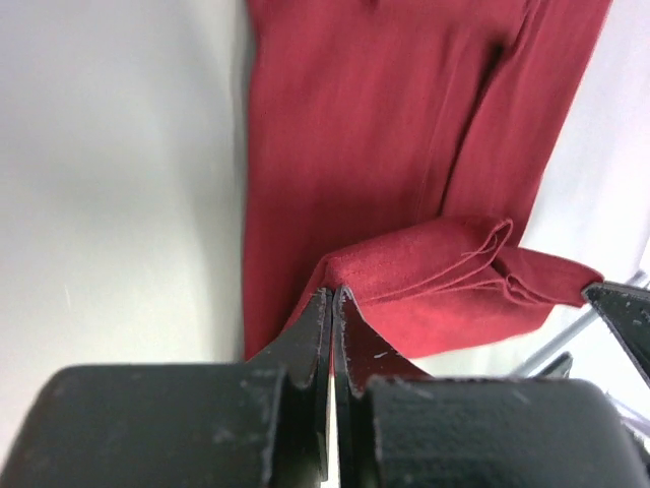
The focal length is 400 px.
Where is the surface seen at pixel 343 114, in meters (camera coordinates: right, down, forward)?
(0.007, -0.064, 0.193)

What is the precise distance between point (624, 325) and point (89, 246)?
32.2cm

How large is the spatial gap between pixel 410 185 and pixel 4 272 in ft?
0.65

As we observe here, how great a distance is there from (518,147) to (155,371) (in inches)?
11.58

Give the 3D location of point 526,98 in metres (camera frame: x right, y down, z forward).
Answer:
(0.129, -0.096, 0.258)

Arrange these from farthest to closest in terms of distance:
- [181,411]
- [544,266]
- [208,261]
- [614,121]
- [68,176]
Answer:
[614,121], [544,266], [208,261], [68,176], [181,411]

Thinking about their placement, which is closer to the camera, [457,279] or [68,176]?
[68,176]

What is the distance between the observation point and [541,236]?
36.5cm

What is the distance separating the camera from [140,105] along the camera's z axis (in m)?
0.15

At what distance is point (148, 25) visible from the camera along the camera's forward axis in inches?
5.47

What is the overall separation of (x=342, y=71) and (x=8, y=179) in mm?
139

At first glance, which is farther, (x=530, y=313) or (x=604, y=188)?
(x=604, y=188)

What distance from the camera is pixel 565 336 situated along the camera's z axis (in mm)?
521

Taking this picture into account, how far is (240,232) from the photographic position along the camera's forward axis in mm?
194

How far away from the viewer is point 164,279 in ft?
0.60

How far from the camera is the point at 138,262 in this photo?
173 mm

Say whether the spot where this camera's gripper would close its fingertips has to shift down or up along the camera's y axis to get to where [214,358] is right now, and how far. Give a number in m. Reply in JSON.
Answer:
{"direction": "down", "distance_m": 0.044}

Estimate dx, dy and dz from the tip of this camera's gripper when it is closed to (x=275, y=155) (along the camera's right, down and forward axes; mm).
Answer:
(-26, -60, 32)

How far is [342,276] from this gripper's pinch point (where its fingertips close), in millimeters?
16

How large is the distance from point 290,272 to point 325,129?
2.96 inches

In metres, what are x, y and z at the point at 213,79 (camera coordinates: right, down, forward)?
(-0.047, -0.066, 0.158)

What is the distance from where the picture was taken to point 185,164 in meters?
0.17

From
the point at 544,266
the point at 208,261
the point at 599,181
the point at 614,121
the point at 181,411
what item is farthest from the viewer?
the point at 599,181

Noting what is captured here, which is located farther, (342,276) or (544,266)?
(544,266)

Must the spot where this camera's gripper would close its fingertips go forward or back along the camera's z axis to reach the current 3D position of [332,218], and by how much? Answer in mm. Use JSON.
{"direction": "forward", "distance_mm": 65}

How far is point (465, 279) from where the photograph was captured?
21.0cm

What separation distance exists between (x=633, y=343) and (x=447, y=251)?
6.73 inches
